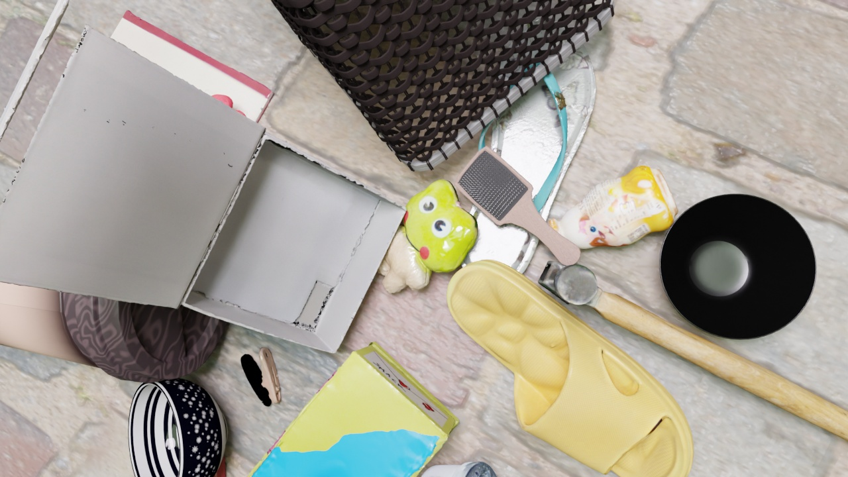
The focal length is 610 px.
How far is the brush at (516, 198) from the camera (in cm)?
55.7
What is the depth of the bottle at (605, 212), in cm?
55.8
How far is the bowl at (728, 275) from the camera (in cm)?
54.1
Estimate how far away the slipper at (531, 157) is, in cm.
58.1
